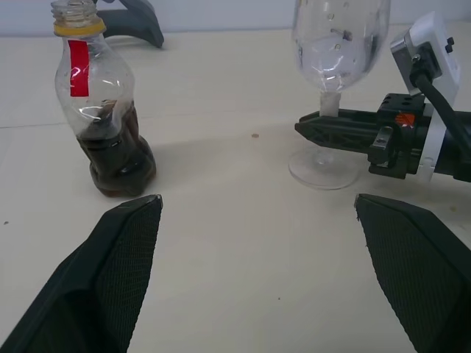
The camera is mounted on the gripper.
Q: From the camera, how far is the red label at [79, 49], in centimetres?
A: approximately 19.4 cm
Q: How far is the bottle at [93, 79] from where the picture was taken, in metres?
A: approximately 0.203 m
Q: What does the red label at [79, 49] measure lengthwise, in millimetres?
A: approximately 37 mm
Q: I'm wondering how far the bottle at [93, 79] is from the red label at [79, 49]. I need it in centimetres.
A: approximately 2.0 cm
